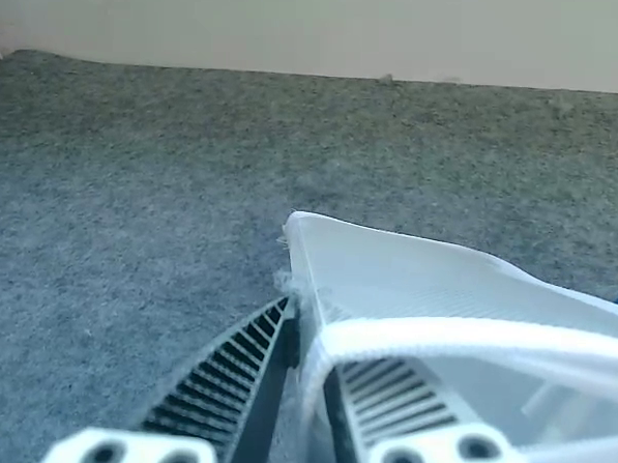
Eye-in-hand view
Question: Depth-wise, the point at (89,376) or the point at (450,122): which comes first?
Answer: the point at (89,376)

Question: Given the point at (16,450) and the point at (223,396), return the one closer to the camera.
Answer: the point at (223,396)

Question: Order the point at (125,284) and the point at (276,157) by distance to the camera: which is closest?
Answer: the point at (125,284)

Question: Give the depth of the point at (179,195) relative to the camera. Measure in inches.
Answer: roughly 14.3 inches

